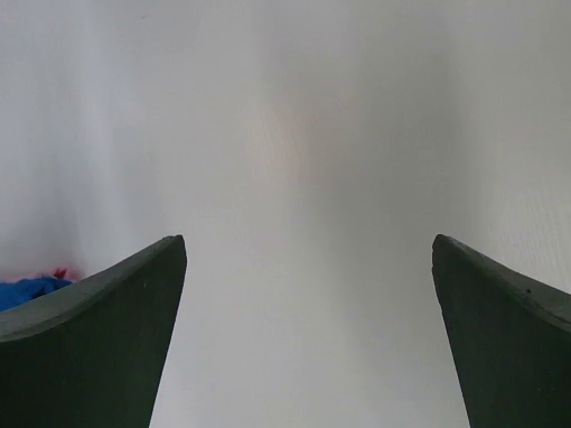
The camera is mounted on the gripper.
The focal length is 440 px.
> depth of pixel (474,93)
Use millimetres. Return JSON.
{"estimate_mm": 319}
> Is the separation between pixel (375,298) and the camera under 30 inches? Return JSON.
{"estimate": true}
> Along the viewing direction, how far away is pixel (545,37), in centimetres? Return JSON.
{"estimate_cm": 29.2}
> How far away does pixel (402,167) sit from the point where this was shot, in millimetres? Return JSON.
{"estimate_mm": 352}
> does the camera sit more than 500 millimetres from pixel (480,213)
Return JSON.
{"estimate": false}
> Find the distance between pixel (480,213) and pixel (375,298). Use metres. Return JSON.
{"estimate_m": 0.112}
